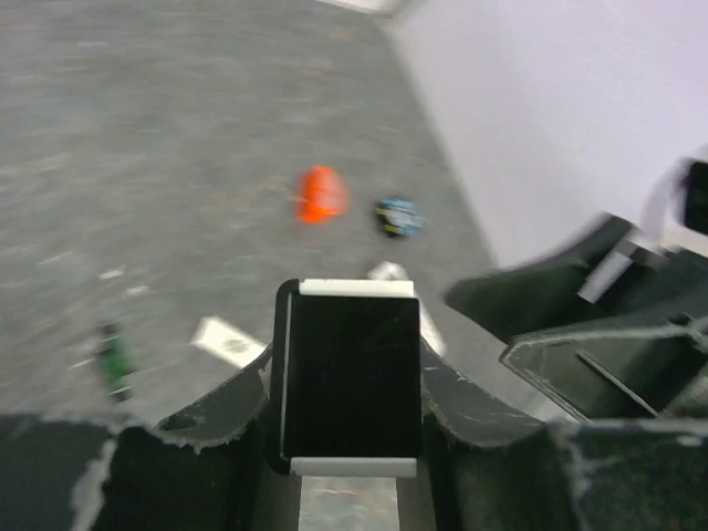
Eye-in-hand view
Euclidean pixel <644, 211>–the remote located at <352, 382>	76 cm
more distant: pixel <507, 284> or pixel <237, 346>	Pixel <237, 346>
point-to-point distance pixel <278, 60>–pixel <507, 284>	50 cm
the remote located at <352, 382> range from camera	7 cm
closer: pixel <356, 299> or pixel <43, 239>	Pixel <356, 299>
distance from pixel <397, 120> to pixel <237, 346>	48 cm
pixel <644, 211> depth estimate	69 cm
